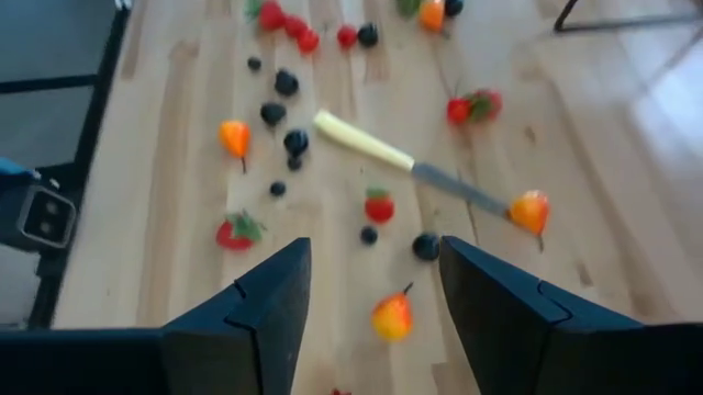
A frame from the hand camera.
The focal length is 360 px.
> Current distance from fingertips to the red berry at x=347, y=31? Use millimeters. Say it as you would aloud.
three hundred seventy millimetres
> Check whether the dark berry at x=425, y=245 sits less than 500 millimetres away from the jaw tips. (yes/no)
yes
